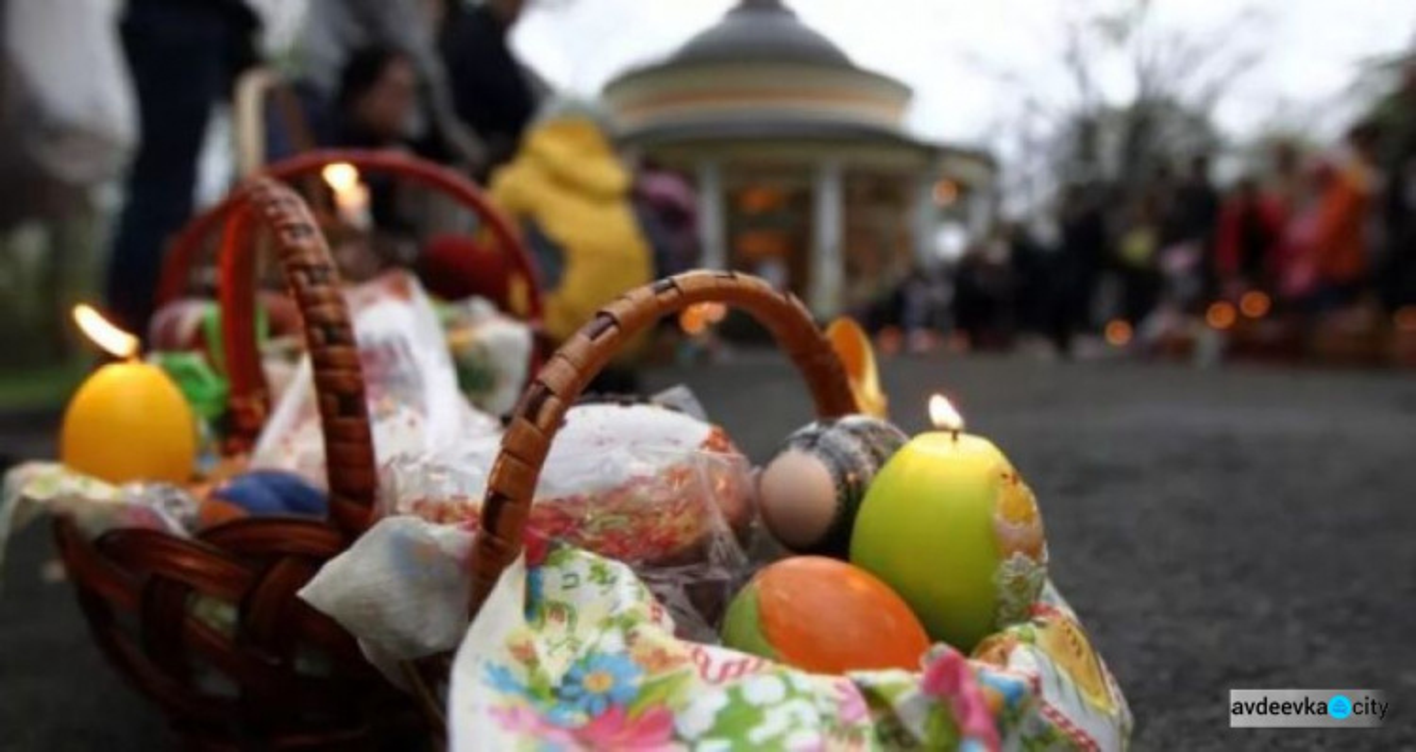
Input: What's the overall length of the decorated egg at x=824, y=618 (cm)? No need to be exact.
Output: Roughly 6cm
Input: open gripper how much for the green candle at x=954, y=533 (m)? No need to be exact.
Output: Roughly 0.06m
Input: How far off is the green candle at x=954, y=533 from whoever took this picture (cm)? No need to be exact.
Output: Roughly 69cm
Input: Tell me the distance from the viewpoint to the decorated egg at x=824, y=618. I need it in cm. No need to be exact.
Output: Roughly 66cm
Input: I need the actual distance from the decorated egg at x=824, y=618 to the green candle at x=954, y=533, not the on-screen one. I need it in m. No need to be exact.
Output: Roughly 0.06m
